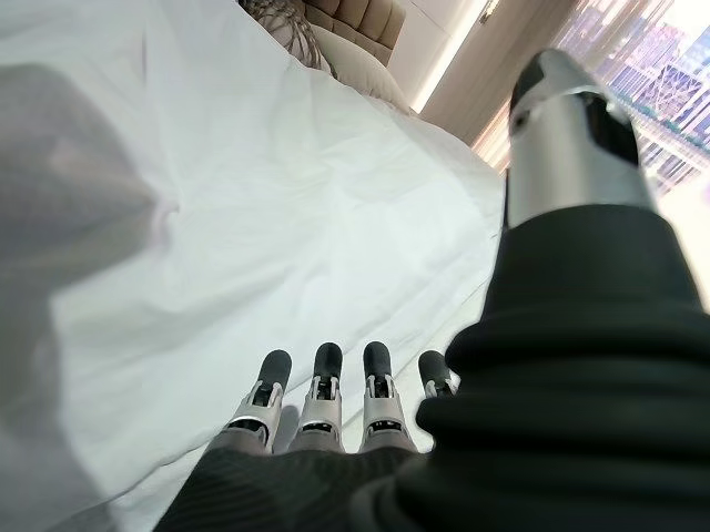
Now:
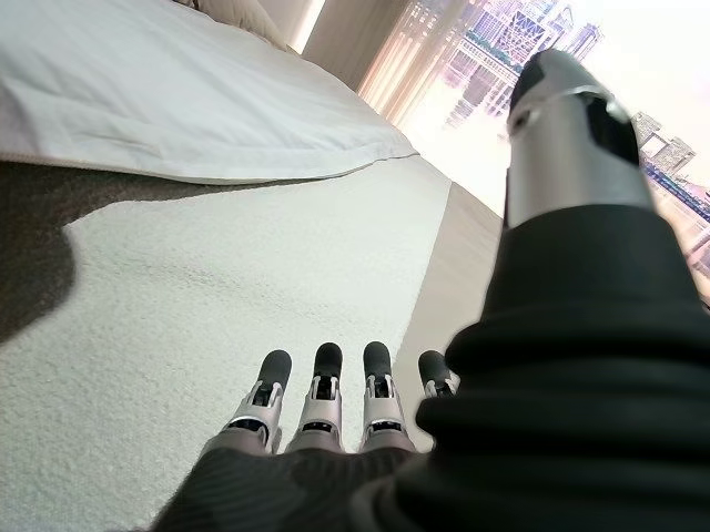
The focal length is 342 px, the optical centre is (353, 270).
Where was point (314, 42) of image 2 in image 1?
[432, 102]
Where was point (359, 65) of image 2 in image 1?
[477, 122]
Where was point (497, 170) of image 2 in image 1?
hidden
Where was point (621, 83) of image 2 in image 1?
out of view
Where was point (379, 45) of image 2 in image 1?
[500, 103]
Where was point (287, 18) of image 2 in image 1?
[409, 82]
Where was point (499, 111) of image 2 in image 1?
hidden
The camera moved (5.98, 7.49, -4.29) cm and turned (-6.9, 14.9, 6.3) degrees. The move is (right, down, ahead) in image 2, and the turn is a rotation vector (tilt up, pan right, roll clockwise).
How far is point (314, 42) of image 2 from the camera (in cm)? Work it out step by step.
In image 1: (432, 102)
Lens distortion: small
Corrected for the turn = (432, 102) rotated by (6.9, -14.9, -6.3) degrees = (322, 48)
Disparity in x = 322 − 314 = 8 px, too small to triangulate
Depth by eye ≈ 296.4 cm
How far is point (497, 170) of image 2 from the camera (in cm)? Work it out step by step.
In image 1: hidden, so can't triangulate
Depth by eye ≈ 296.3 cm
